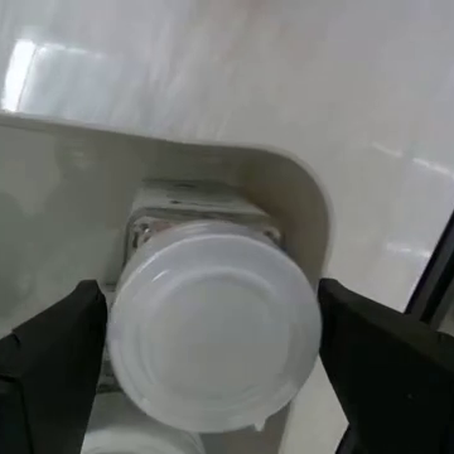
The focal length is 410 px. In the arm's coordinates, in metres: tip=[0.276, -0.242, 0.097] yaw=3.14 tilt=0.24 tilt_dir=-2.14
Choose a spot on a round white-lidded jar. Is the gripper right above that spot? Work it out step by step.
Round white-lidded jar: pixel (215, 323)
Going straight down, the gripper lands at: (207, 301)
Gap right in the image: about -0.004 m
Gap up in the image: about 0.003 m
Image right, in the arm's axes = (cos(yaw), sin(yaw)) = (cos(3.14), sin(3.14)) = (-1.000, 0.002)
Image up, in the arm's axes = (-sin(yaw), cos(yaw)) = (-0.002, -1.000)
Move = gap right * image right + gap up * image up = -0.004 * (-1.000, 0.002) + 0.003 * (-0.002, -1.000) = (0.004, -0.003) m
Target = tip + move = (0.276, -0.242) + (0.004, -0.003) = (0.280, -0.245) m
Distance to move = sqrt(0.004^2 + (-0.003)^2) = 0.005 m
Lined up (within 0.02 m)? 0.005 < 0.02, so yes
